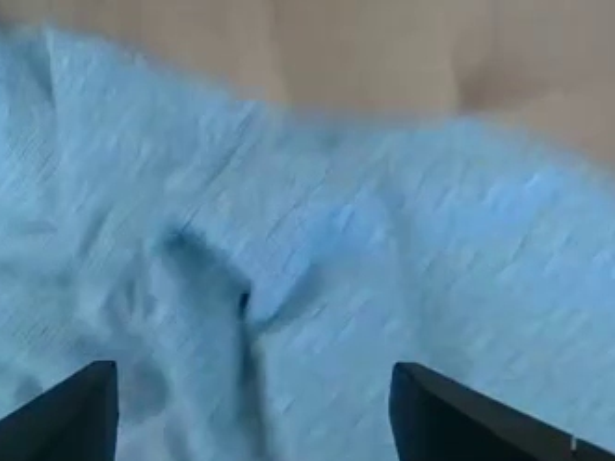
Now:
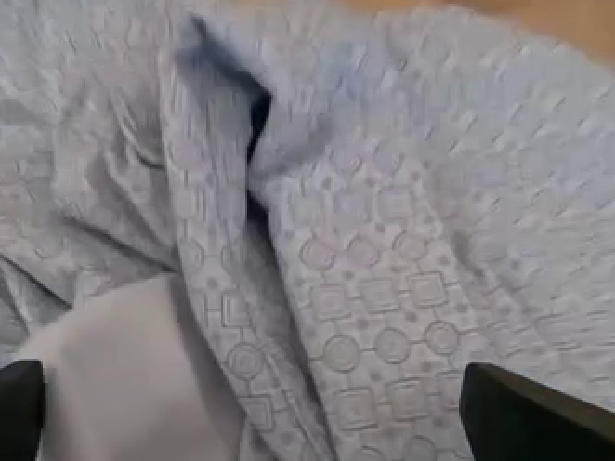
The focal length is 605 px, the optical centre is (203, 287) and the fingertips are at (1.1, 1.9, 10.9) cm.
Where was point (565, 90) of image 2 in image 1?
[577, 221]
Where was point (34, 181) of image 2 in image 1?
[60, 307]
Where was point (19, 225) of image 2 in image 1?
[49, 354]
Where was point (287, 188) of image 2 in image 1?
[274, 347]
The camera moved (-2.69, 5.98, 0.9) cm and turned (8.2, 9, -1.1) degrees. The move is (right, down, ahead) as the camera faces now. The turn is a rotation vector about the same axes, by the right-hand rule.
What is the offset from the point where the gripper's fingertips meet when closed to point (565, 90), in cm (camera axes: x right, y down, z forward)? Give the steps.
In image 1: (577, 221)
Lens distortion: small
Corrected for the turn = (577, 221) rotated by (-8.2, -9, 1.1) degrees = (455, 315)
Disparity in y = 315 - 90 = 225 px
Pixels from centre = 315 - 287 = 28 px
Depth = (focal length * move down - pixels from centre * move ahead) / disparity = (605 * 5.98 - 28 * 0.9) / 225 = (3617.9 - 25.2) / 225 = 3592.7 / 225 = 16.0 cm
Right of the camera ≈ 9.7 cm
Down from the camera ≈ -5.3 cm
Offset = (right, down, depth) - fingertips = (9.7, -5.3, 16.0) - (1.1, 1.9, 10.9) = (8.6, -7.2, 5.1) cm
If I closed now, would that point be between the fingertips? no
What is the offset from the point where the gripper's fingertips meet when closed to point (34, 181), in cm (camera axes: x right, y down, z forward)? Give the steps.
In image 1: (60, 307)
Lens distortion: small
Corrected for the turn = (60, 307) rotated by (-8.2, -9, 1.1) degrees = (-50, 394)
Disparity in y = 394 - 181 = 213 px
Pixels from centre = 394 - 287 = 107 px
Depth = (focal length * move down - pixels from centre * move ahead) / disparity = (605 * 5.98 - 107 * 0.9) / 213 = (3617.9 - 96.3) / 213 = 3521.6 / 213 = 16.5 cm
Right of the camera = (x - centre x) * depth / focal length = (34 - 203) * 16.5 / 605 = -4.6 cm
Down from the camera = (y - centre y) * depth / focal length = (181 - 287) * 16.5 / 605 = -2.9 cm
Offset = (right, down, depth) - fingertips = (-4.6, -2.9, 16.5) - (1.1, 1.9, 10.9) = (-5.7, -4.8, 5.6) cm
If I closed now, would that point be between the fingertips? no
